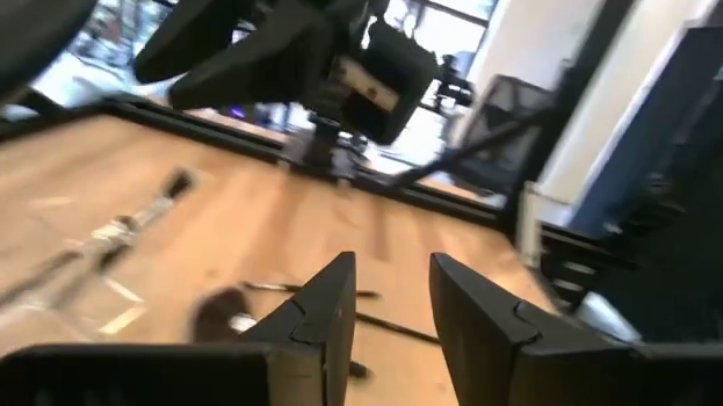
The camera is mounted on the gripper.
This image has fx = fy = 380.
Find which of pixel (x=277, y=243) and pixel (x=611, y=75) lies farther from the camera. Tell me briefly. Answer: Between pixel (x=277, y=243) and pixel (x=611, y=75), the more distant from the lens is pixel (x=611, y=75).
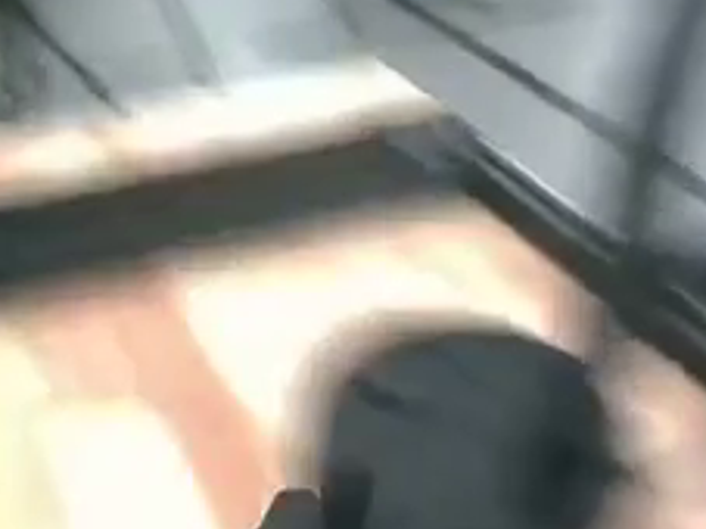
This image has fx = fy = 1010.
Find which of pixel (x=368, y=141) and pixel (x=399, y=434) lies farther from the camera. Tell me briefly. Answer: Between pixel (x=368, y=141) and pixel (x=399, y=434), the more distant from the lens is pixel (x=368, y=141).
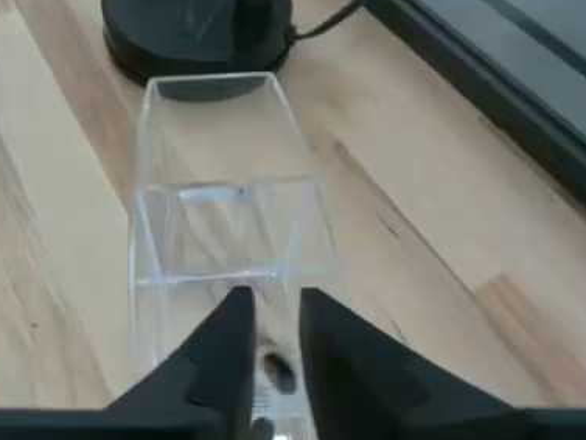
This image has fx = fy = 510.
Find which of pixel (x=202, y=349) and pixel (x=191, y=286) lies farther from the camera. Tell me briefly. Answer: Between pixel (x=202, y=349) and pixel (x=191, y=286), the more distant from the lens is pixel (x=191, y=286).
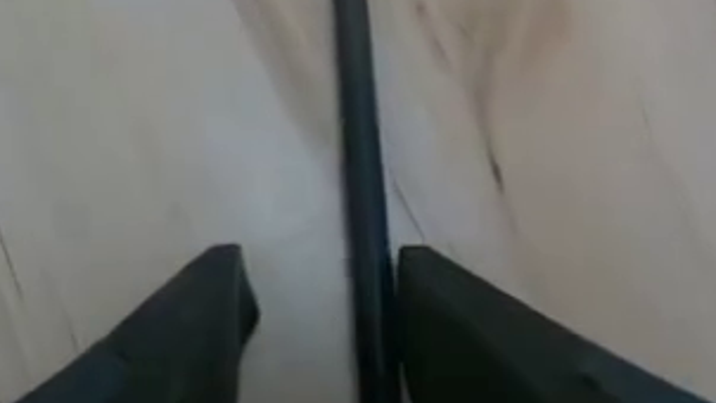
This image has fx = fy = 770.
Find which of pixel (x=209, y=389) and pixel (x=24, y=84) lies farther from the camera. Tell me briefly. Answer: Between pixel (x=209, y=389) and pixel (x=24, y=84), the more distant from the lens is pixel (x=24, y=84).
